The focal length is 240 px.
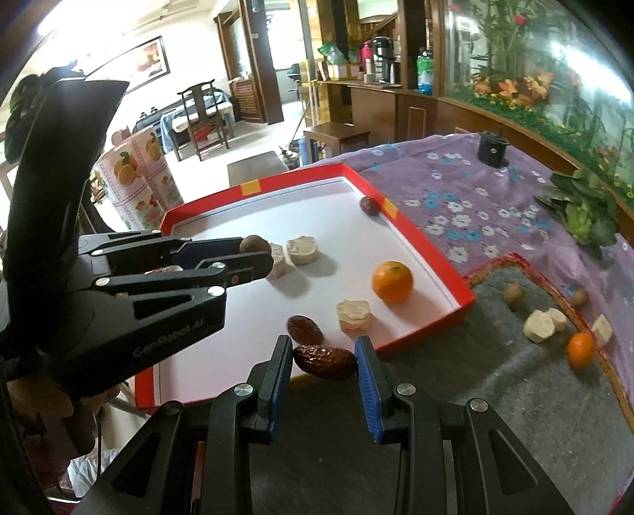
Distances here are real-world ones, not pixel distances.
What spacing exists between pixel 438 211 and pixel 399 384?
27.0cm

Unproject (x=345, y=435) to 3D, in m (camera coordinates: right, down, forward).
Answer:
(0.017, 0.102, 0.138)

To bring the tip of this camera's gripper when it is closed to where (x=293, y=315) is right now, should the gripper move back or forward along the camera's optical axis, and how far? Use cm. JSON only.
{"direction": "forward", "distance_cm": 6.6}

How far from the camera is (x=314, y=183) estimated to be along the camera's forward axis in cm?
33.0

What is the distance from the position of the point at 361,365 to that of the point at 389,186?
295 millimetres

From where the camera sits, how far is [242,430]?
0.208 ft

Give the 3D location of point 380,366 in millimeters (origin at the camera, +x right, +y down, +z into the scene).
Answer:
(25, 35, 94)

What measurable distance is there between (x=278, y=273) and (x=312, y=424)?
129 millimetres

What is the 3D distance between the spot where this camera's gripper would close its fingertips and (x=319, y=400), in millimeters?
52

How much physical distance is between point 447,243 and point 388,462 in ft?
0.74

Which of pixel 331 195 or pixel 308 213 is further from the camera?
pixel 331 195

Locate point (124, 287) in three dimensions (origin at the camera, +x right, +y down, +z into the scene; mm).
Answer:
(-83, 3, 80)

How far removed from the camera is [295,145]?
6.666ft

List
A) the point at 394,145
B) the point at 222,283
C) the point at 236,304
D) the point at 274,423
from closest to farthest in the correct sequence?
the point at 274,423 → the point at 222,283 → the point at 236,304 → the point at 394,145

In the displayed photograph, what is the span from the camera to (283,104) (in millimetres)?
3513

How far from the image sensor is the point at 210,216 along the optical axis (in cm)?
30.2

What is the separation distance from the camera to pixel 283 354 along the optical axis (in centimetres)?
10.3

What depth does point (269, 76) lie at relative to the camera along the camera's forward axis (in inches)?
100.59

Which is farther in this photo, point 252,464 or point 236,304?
point 236,304

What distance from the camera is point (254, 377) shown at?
86 millimetres

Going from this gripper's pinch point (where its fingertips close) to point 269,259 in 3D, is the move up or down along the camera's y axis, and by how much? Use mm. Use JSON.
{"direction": "up", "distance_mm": 51}

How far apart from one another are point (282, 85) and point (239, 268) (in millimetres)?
4753

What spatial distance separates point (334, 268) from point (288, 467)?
0.559 feet

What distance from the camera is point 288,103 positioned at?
3565 millimetres

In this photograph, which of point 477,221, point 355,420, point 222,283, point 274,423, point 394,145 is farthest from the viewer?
point 394,145

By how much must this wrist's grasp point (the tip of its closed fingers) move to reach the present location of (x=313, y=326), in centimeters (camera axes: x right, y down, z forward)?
(-0.5, -0.4, 4.3)
